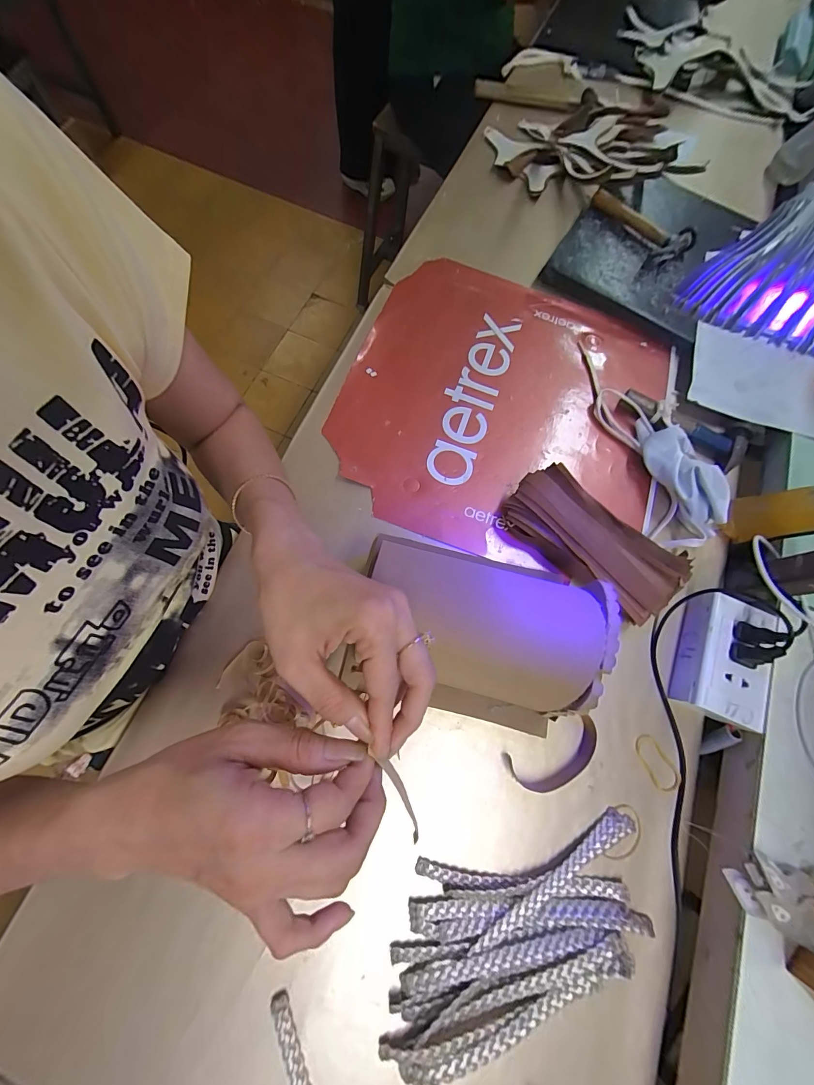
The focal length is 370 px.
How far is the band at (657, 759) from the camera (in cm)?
37.4
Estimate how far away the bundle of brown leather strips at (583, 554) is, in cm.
40.6
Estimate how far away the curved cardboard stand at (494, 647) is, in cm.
33.3
